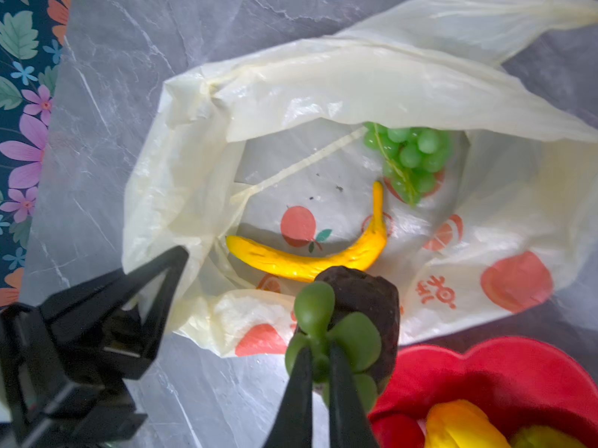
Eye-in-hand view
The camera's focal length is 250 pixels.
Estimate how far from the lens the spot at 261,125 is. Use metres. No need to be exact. 0.22m
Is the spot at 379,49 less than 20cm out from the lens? yes
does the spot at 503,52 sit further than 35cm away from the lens no
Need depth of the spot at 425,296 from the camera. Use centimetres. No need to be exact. 18cm
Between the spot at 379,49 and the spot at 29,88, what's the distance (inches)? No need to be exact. 25in
